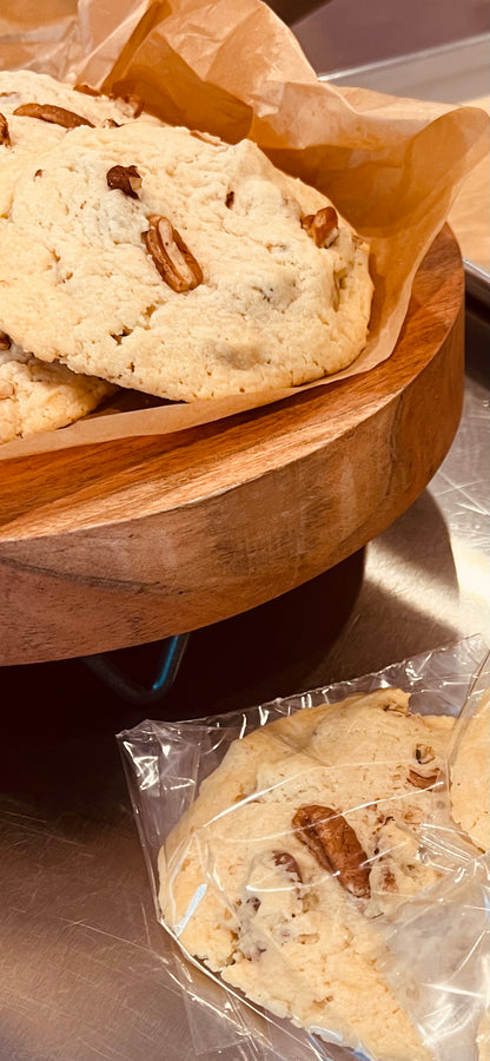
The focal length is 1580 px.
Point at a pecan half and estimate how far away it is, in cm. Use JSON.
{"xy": [333, 847], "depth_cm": 41.8}
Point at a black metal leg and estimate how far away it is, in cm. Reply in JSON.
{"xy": [133, 686], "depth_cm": 50.0}
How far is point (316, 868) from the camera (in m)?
0.42
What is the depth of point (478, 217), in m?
0.66
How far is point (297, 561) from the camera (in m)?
0.45
